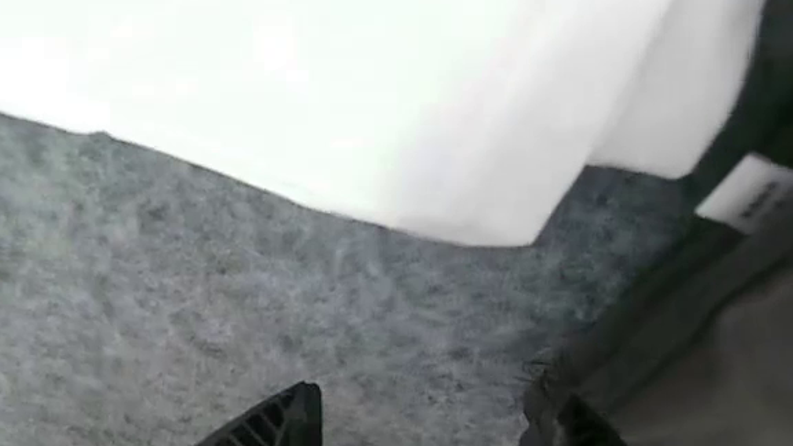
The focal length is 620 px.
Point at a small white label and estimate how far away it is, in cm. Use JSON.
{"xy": [755, 192], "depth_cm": 11.0}
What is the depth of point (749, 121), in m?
0.12
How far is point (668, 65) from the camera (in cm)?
11.3
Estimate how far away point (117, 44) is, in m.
0.13
